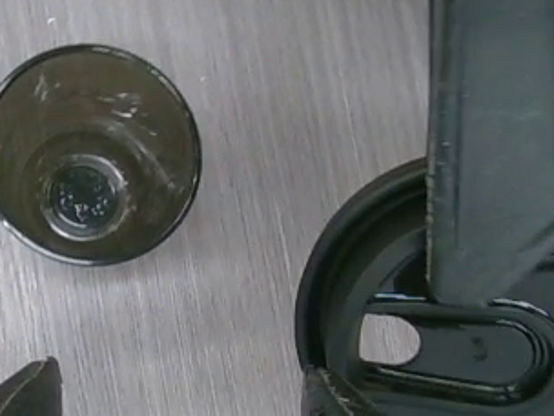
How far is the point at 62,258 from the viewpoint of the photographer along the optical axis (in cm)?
27.0

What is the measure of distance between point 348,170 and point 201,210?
89 mm

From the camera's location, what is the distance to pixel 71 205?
1.187 feet

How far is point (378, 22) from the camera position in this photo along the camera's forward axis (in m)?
0.44

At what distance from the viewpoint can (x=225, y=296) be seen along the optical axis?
38.3cm

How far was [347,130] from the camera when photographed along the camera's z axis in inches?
16.56

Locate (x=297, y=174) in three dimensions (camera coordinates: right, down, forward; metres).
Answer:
(0.011, -0.018, 0.407)

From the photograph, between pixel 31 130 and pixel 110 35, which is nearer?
pixel 31 130

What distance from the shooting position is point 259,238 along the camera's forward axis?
394 mm

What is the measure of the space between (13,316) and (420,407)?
24.5 cm

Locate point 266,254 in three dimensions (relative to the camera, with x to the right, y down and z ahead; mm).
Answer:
(-6, 26, 394)

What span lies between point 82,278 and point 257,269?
95mm

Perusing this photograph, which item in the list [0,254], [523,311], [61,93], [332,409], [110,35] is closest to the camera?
[332,409]

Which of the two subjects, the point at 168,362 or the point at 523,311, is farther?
the point at 168,362

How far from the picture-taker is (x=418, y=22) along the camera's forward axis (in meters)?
0.45

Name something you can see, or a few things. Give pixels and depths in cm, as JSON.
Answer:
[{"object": "open cup", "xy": [90, 154], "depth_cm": 37.1}]

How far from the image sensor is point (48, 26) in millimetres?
378

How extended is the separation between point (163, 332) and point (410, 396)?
0.22 m
